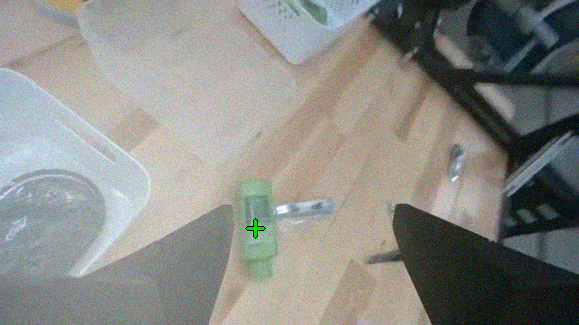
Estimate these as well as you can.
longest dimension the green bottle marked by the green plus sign 97 mm
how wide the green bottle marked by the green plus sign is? 36 mm
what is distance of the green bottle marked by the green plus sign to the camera 287 mm
